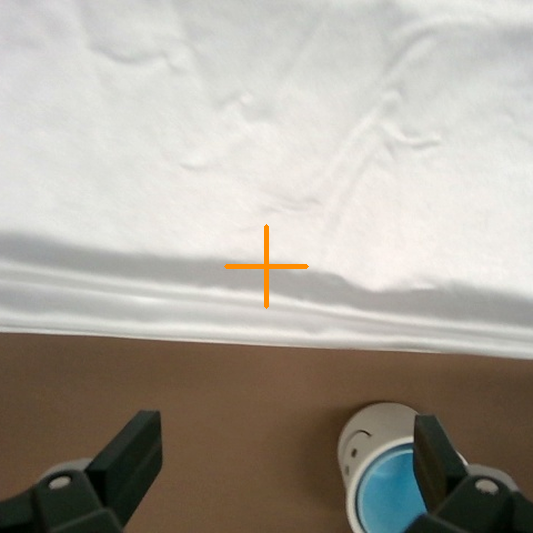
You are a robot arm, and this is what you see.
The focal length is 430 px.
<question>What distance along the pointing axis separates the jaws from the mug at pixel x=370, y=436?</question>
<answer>I'd say 162mm.</answer>
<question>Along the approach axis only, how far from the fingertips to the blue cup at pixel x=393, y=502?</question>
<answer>126mm ahead.</answer>
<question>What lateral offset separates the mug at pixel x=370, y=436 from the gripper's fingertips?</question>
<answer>Estimate: 52mm right.</answer>
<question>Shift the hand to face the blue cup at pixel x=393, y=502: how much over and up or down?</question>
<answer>Move the gripper 65mm right and 111mm down.</answer>
